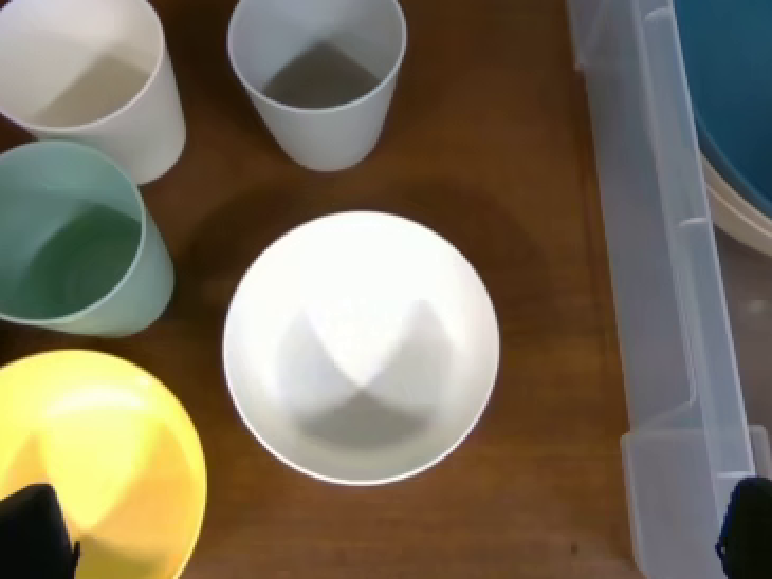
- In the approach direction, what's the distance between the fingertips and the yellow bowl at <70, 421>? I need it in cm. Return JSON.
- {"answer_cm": 19.0}
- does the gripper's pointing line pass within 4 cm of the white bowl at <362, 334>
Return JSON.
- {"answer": false}
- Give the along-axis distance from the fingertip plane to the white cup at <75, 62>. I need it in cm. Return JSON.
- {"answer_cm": 27.5}
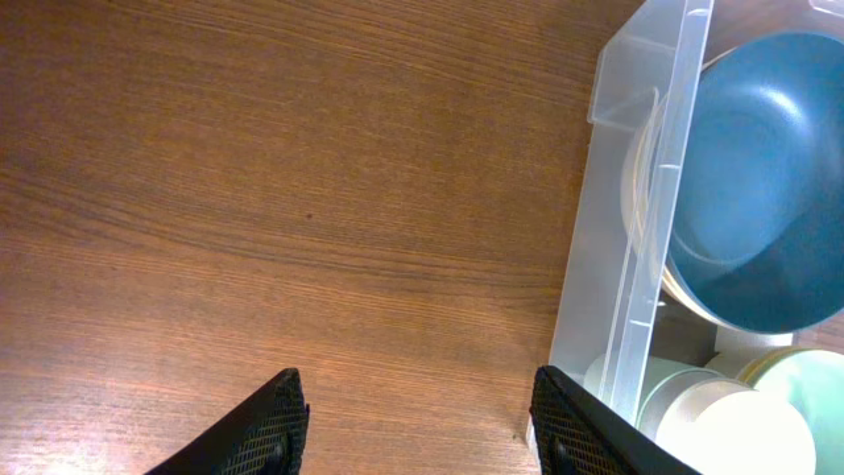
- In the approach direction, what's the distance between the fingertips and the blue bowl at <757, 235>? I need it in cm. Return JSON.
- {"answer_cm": 24.3}
